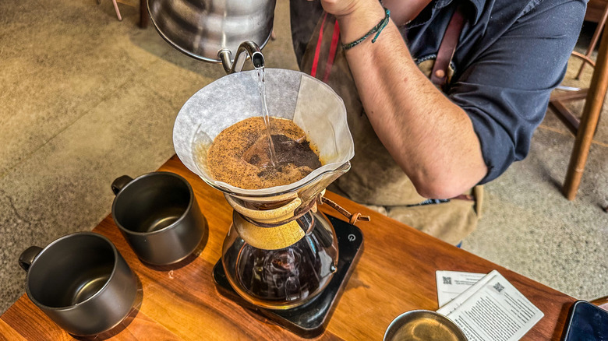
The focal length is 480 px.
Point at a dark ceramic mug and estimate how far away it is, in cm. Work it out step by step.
Pixel: (79, 283)
Edges: (22, 254), (129, 308)
Apparent size = sqrt((129 - 22)^2 + (308 - 254)^2) = 120 px
Real size: about 11.3 cm
Depth = focal length * real size / apparent size = 480 * 11.3 / 120 = 45.2 cm
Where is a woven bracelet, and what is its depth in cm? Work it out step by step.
Pixel: (371, 32)
Edges: (344, 50), (390, 17)
Apparent size = sqrt((390 - 344)^2 + (50 - 17)^2) = 57 px
Real size: about 6.4 cm
Depth = focal length * real size / apparent size = 480 * 6.4 / 57 = 53.9 cm
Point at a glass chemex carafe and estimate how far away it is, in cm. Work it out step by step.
Pixel: (283, 213)
Edges: (255, 71), (290, 307)
Apparent size = sqrt((290 - 255)^2 + (307 - 71)^2) = 239 px
Real size: about 21.3 cm
Depth = focal length * real size / apparent size = 480 * 21.3 / 239 = 42.8 cm
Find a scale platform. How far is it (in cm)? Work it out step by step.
Pixel: (323, 303)
Edges: (262, 314), (362, 248)
Apparent size = sqrt((362 - 262)^2 + (314 - 248)^2) = 120 px
Real size: about 11.7 cm
Depth = focal length * real size / apparent size = 480 * 11.7 / 120 = 46.8 cm
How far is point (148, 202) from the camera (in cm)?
51.7
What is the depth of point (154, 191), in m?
0.52
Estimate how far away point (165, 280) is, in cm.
50.3
